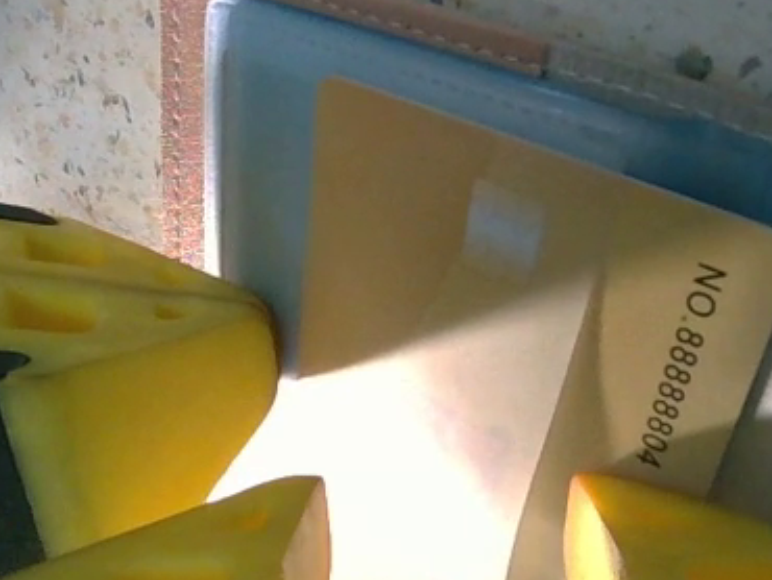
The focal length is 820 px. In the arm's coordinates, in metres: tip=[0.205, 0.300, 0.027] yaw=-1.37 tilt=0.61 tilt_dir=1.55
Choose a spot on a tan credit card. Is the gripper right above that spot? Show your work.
Tan credit card: pixel (528, 318)
Where the gripper would land: (485, 480)
Error right in the image ≈ 0.005 m
Error up in the image ≈ 0.024 m
Image right, in the arm's axes = (cos(yaw), sin(yaw)) = (cos(-1.37), sin(-1.37)) = (0.199, -0.980)
Image up, in the arm's axes = (-sin(yaw), cos(yaw)) = (0.980, 0.199)
Move = error right * image right + error up * image up = 0.005 * (0.199, -0.980) + 0.024 * (0.980, 0.199) = (0.025, 0.000) m
Goal = tip + move = (0.205, 0.300) + (0.025, 0.000) = (0.230, 0.300) m
Distance to move = sqrt(0.025^2 + 0.000^2) = 0.025 m
Lined up (within 0.02 m)? 0.025 >= 0.02, so no
